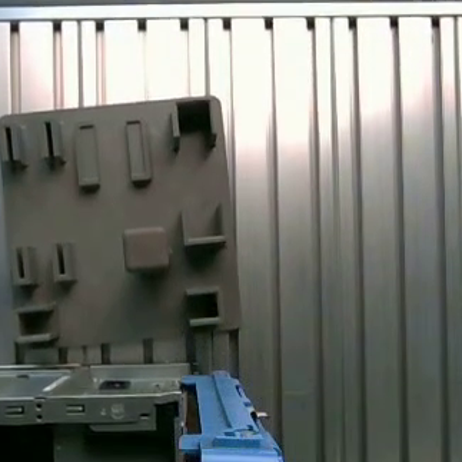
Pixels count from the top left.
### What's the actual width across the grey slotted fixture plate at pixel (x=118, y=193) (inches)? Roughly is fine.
about 8 inches

